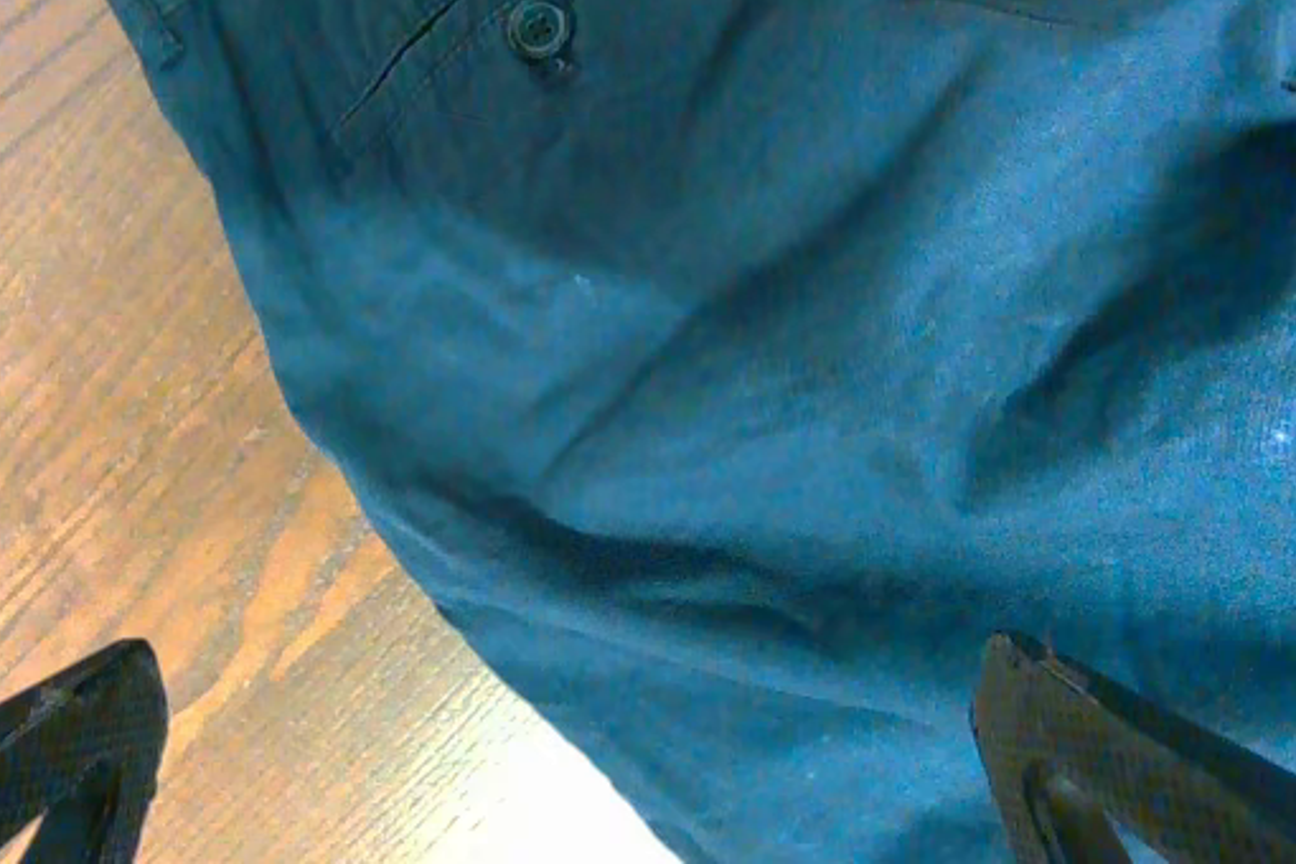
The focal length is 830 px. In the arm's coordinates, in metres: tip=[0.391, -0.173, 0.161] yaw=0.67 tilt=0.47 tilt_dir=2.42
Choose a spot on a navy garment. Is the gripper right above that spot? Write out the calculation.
Navy garment: at (814, 268)
Where the gripper would land: (605, 554)
Error right in the picture ≈ 0.046 m
Error up in the picture ≈ 0.068 m
Picture right, in the arm's axes = (cos(yaw), sin(yaw)) = (cos(0.67), sin(0.67)) = (0.784, 0.621)
Picture up, in the arm's axes = (-sin(yaw), cos(yaw)) = (-0.621, 0.784)
Move = error right * picture right + error up * picture up = 0.046 * (0.784, 0.621) + 0.068 * (-0.621, 0.784) = (-0.006, 0.082) m
Goal = tip + move = (0.391, -0.173) + (-0.006, 0.082) = (0.385, -0.091) m
Length of the move = sqrt((-0.006)^2 + 0.082^2) = 0.082 m
Lined up (within 0.02 m)? 0.082 >= 0.02, so no
